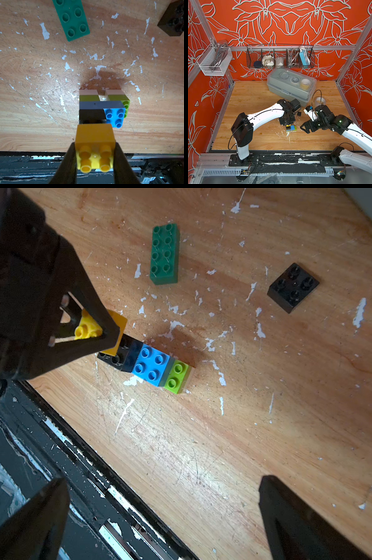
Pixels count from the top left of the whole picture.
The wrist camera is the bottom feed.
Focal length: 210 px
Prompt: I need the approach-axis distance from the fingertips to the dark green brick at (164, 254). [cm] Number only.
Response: 22.4

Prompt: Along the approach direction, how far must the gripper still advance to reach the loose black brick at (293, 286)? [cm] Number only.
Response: 16.0

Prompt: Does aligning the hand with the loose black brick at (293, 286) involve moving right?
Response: Yes.

